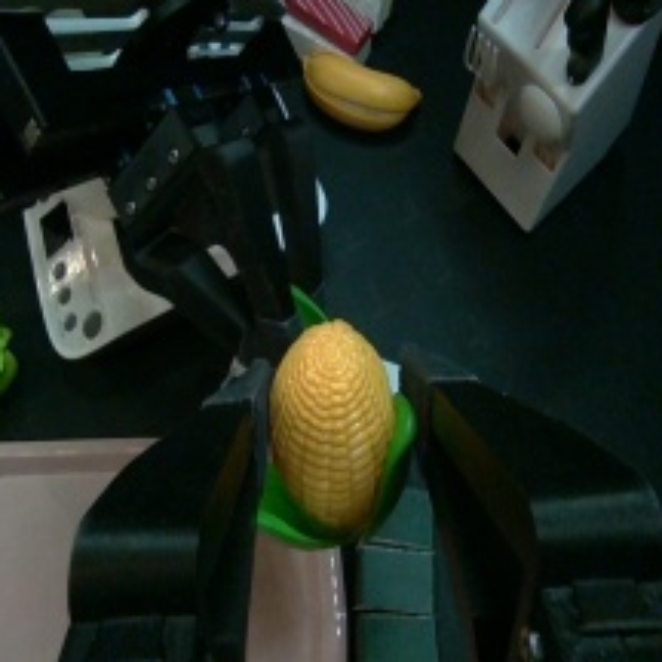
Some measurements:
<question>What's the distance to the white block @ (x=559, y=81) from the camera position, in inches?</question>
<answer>10.5 in</answer>
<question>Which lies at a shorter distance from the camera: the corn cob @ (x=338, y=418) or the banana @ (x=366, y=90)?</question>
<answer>The corn cob</answer>
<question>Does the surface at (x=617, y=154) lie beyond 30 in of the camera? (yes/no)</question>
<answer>No</answer>
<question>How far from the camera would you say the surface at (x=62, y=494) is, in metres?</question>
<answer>0.281 m</answer>
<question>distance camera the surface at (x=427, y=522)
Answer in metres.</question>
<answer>0.252 m</answer>
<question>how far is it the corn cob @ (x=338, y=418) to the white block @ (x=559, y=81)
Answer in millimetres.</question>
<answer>226 mm</answer>
